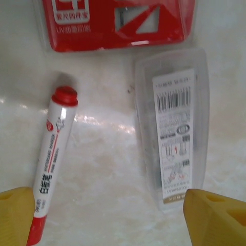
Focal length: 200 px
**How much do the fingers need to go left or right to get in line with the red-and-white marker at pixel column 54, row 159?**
It comes to 3.6 centimeters left.

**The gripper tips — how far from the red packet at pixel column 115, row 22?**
About 8.8 centimeters straight-line.

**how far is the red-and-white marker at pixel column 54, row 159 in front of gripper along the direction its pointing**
Roughly 4.0 centimeters.

